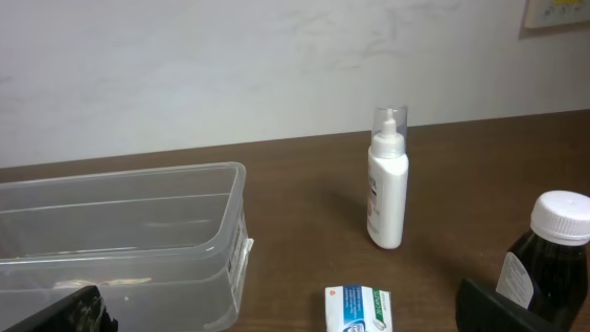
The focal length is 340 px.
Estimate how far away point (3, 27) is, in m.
0.564
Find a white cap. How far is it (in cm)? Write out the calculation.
Location: (567, 212)
Endpoints: (557, 243), (574, 192)
Apparent size = √((574 - 557)² + (243 - 192)²) = 54 px
Actual size ≈ 3.3 cm
Depth = focal length × actual size / apparent size = 340 × 3.3 / 54 = 20.8 cm
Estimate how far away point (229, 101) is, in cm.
59.9
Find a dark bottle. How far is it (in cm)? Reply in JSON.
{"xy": [544, 270], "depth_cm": 21.0}
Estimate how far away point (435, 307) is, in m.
0.279
